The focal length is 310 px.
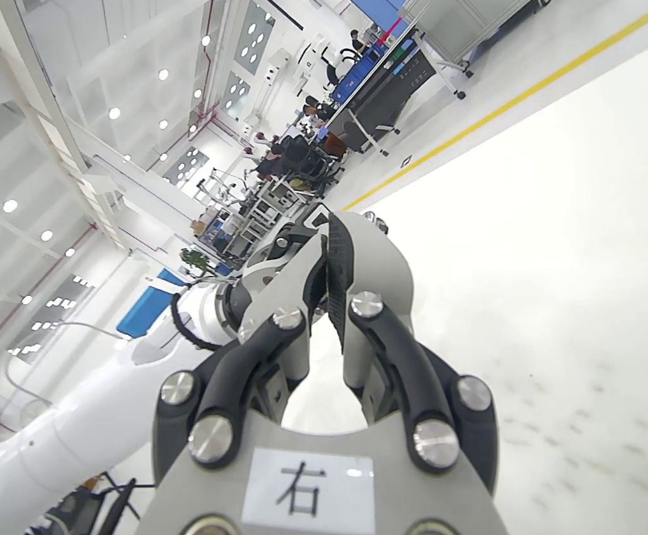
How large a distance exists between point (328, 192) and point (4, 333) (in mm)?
6172

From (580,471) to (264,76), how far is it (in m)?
7.30

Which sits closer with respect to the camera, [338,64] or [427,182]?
[427,182]

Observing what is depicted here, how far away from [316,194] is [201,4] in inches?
140.93

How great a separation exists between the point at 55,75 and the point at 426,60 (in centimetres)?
398.0

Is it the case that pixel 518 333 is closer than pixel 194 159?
Yes

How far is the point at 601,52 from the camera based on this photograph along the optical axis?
133.4 centimetres

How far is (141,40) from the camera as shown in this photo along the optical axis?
3655 mm

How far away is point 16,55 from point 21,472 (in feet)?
12.63

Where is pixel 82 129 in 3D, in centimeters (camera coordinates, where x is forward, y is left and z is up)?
(382.7, 343.0, 194.5)

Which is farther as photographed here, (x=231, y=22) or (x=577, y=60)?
(x=231, y=22)

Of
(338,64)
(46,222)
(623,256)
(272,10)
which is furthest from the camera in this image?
(272,10)

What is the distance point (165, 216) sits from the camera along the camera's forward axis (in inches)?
200.62

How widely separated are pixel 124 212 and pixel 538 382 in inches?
282.44

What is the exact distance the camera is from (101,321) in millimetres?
5508

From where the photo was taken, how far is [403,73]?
2748 millimetres

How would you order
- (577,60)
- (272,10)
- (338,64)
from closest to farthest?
1. (577,60)
2. (338,64)
3. (272,10)

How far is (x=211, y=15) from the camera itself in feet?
16.43

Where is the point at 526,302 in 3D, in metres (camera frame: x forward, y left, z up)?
(0.250, -0.161, -0.027)

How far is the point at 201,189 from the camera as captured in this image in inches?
240.15

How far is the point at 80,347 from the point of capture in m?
5.15

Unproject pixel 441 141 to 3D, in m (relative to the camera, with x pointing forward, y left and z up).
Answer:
(2.376, -0.944, 1.014)

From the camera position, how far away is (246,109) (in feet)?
20.98
